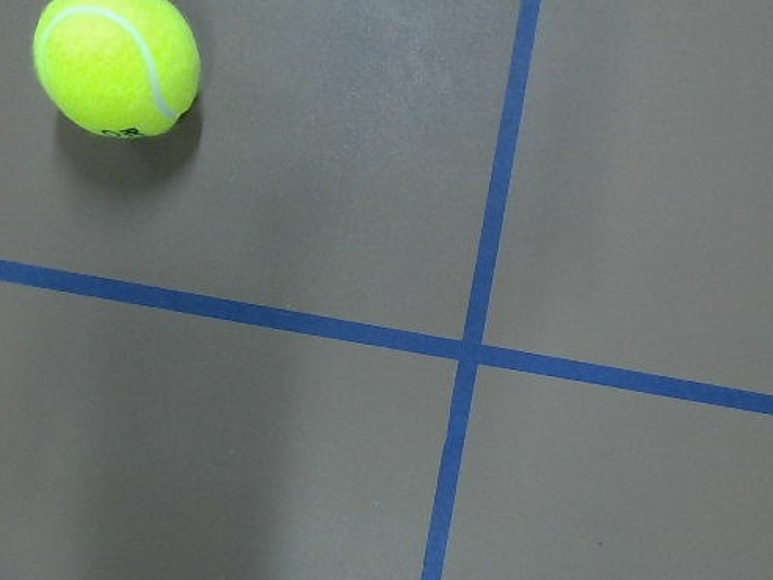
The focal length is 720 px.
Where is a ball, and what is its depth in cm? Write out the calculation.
Position in the image: (113, 49)
Endpoints: (33, 58), (198, 58)
Apparent size = 198 - 33 = 165 px
Real size ~ 6.7 cm
Distance from the camera = focal length * real size / apparent size = 720 * 6.7 / 165 = 29.2 cm
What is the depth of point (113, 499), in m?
0.353
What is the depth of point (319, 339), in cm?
36.2
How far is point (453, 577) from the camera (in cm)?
36.4
